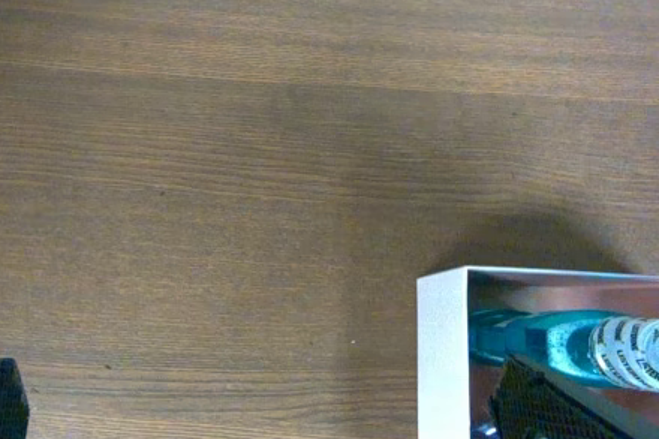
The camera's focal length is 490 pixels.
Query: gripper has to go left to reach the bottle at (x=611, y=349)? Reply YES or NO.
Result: NO
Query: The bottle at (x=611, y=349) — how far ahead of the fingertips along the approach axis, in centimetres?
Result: The bottle at (x=611, y=349) is 9.8 centimetres ahead.
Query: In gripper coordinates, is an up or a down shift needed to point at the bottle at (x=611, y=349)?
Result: Move the gripper down.
